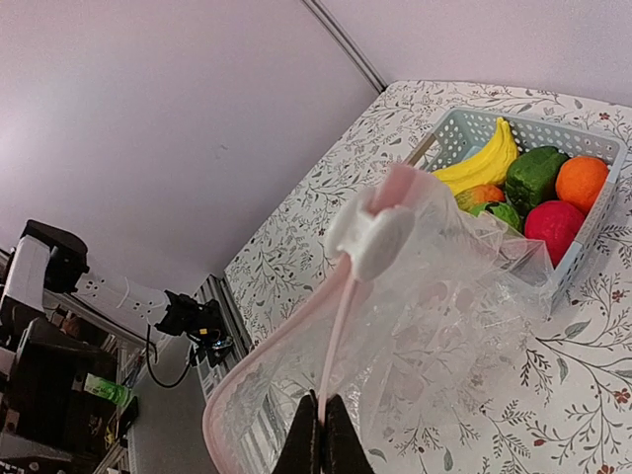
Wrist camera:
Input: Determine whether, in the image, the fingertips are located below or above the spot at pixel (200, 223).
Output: Below.
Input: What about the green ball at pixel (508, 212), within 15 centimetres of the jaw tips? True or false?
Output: False.
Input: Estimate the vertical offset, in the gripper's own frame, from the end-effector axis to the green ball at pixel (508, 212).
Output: 3.1 centimetres down.
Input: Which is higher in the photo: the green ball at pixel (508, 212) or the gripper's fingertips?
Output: The green ball at pixel (508, 212).
